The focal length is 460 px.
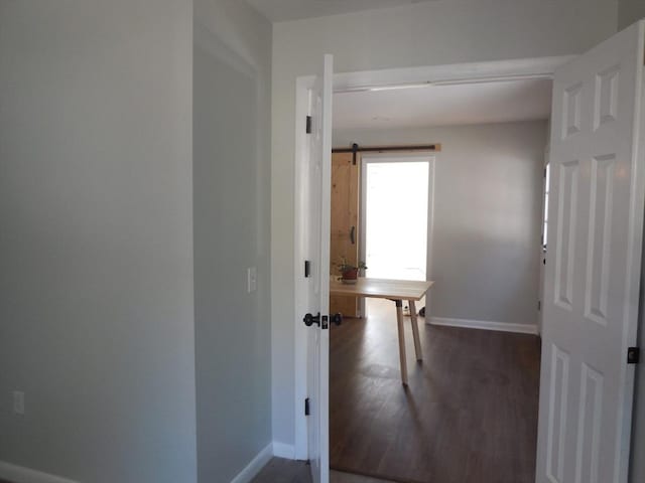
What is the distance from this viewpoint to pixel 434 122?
5414mm

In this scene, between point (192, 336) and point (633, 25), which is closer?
point (633, 25)

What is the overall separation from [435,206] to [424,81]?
140 inches

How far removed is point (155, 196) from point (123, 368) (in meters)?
0.80

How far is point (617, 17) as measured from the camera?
1969 mm

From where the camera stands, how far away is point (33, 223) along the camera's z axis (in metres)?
2.22

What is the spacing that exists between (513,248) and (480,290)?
634 millimetres

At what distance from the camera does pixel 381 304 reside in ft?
22.9

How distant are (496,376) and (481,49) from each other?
2877 millimetres

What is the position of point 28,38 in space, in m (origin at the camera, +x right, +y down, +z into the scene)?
(-1.37, -0.95, 2.14)

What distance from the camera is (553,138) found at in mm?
2023

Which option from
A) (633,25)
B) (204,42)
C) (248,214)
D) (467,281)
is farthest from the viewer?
(467,281)

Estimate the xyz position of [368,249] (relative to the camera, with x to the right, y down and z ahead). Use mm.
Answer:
(729, 120, 7297)

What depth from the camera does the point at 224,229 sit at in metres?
2.11

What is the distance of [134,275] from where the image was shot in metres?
2.01

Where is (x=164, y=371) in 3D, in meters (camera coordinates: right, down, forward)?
(-0.68, 0.57, 1.99)

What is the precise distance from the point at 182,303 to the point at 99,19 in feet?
4.22

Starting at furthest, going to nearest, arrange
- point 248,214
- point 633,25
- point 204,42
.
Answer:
point 248,214
point 204,42
point 633,25

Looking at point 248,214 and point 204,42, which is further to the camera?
point 248,214

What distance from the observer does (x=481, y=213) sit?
5.50 m

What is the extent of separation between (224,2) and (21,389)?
213 cm

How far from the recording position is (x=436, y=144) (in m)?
5.62

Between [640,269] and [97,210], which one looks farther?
[97,210]
